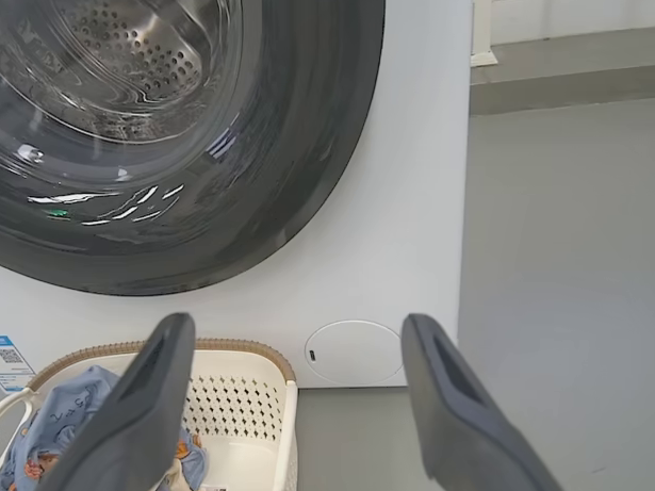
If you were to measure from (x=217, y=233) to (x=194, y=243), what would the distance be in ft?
0.075

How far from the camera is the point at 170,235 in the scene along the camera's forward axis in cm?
41.4

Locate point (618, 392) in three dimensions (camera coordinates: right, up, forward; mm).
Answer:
(292, -148, 550)

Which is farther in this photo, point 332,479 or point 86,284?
point 332,479

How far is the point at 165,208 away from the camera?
409mm

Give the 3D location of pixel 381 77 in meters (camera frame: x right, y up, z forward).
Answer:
(0.037, 0.116, 0.366)

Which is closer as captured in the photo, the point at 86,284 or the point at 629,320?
the point at 86,284

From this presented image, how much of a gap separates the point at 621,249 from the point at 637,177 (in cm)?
19.0

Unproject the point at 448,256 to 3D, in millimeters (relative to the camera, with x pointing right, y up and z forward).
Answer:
(103, -9, 457)

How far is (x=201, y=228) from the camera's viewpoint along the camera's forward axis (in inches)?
16.02

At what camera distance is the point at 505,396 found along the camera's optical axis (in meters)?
0.563

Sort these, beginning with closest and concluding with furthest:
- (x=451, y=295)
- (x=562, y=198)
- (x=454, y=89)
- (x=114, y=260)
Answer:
(x=454, y=89) < (x=114, y=260) < (x=451, y=295) < (x=562, y=198)

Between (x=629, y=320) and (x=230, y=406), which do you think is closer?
(x=230, y=406)

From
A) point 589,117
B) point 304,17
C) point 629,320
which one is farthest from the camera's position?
point 589,117

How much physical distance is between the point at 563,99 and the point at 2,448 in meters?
1.066

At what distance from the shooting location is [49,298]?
511 millimetres

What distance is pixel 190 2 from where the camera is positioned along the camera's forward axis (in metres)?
0.380

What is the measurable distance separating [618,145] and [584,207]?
20.2 centimetres

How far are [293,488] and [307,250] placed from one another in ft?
0.631

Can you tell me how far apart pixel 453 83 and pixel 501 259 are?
42.2 centimetres

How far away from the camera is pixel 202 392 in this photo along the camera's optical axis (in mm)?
532

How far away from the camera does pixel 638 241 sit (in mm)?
731

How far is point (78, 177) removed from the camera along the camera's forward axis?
43.5 centimetres
